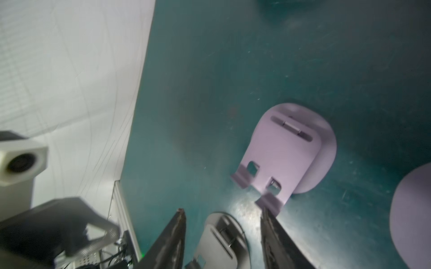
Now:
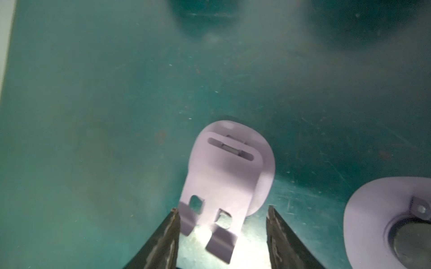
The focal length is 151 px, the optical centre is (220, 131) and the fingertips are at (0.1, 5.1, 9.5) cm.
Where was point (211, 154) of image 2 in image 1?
[272, 130]
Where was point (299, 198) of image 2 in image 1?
[359, 192]
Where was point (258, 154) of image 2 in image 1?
[318, 137]
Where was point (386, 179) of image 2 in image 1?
out of view
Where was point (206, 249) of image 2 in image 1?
[255, 203]
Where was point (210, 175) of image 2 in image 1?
[268, 147]
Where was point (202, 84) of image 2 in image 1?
[274, 69]
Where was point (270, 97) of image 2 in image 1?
[345, 83]
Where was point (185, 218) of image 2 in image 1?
[243, 177]
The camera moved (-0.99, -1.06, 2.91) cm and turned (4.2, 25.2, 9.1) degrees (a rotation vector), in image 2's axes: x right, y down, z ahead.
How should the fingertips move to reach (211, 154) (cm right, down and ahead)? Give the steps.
Same point in image 1: (272, 130)
Lens distortion: small, but non-square pixels can throw off triangulation
Estimated depth ≈ 13.2 cm
Right of the camera = (x − centre x) × depth / focal length = (211 − 220) × 13.2 / 151 = -0.8 cm
Down from the camera = (y − centre y) × depth / focal length = (154 − 131) × 13.2 / 151 = 2.0 cm
From the fingertips = (right, down, depth) − fingertips = (-0.8, 2.0, 13.2) − (0.1, 5.1, 9.5) = (-0.9, -3.1, 3.7) cm
Between the fingers? no
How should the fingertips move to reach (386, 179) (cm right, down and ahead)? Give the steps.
Same point in image 1: out of view, so can't triangulate
Estimated depth ≈ 10.7 cm
Right of the camera ≈ 11.8 cm
Down from the camera ≈ 3.2 cm
From the fingertips = (right, down, depth) − fingertips = (11.8, 3.2, 10.7) − (0.1, 5.1, 9.5) = (11.7, -1.9, 1.2) cm
Between the fingers? no
